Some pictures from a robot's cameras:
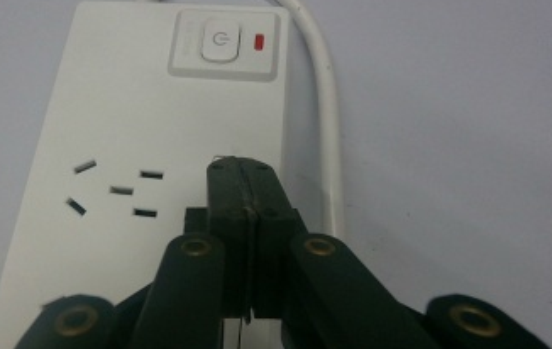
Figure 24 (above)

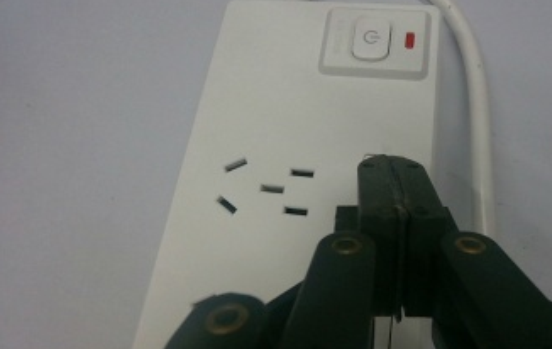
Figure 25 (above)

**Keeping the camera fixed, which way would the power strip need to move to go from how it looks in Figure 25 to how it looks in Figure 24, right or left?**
left

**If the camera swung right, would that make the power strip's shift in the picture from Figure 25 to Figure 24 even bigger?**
yes

